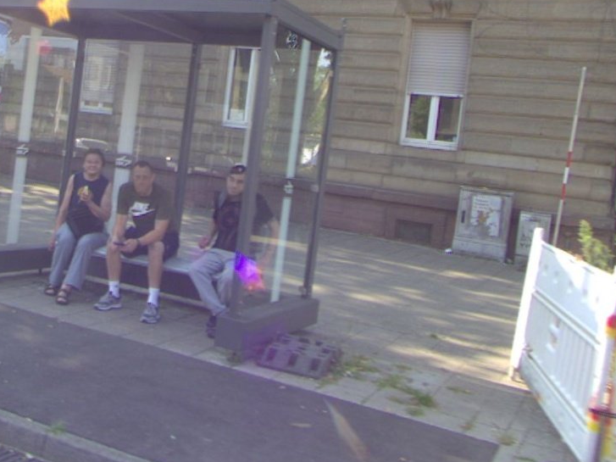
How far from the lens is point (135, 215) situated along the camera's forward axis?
6874 millimetres

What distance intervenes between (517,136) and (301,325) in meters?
8.82

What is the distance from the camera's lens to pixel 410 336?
25.6 feet

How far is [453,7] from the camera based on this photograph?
14710 mm

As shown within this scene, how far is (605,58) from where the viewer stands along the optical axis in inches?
555

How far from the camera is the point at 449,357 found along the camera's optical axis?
7.24 m

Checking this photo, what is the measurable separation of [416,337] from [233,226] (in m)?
1.97

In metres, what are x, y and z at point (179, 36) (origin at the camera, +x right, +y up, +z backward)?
(-1.10, 1.63, -7.14)

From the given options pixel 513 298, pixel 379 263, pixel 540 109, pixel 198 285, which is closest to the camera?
pixel 198 285

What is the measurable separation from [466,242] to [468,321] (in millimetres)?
5741

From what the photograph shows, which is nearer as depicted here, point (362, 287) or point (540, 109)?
point (362, 287)

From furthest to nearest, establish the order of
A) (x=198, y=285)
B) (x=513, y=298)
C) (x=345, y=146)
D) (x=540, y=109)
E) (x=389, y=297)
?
(x=345, y=146) > (x=540, y=109) > (x=513, y=298) > (x=389, y=297) > (x=198, y=285)

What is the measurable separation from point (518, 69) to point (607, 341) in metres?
10.3

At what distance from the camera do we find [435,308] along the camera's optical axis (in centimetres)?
936

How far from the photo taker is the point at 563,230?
14263mm

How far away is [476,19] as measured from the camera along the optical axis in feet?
48.2

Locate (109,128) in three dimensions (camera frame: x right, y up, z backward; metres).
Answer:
(-4.08, 2.03, -16.99)

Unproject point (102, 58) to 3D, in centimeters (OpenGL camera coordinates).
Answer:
(-436, 357, -1742)

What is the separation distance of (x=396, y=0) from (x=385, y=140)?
92.1 inches

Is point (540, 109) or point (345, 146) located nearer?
point (540, 109)

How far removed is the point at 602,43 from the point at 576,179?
2.04 metres

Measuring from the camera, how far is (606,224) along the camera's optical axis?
46.1 feet

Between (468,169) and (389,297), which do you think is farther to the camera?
(468,169)
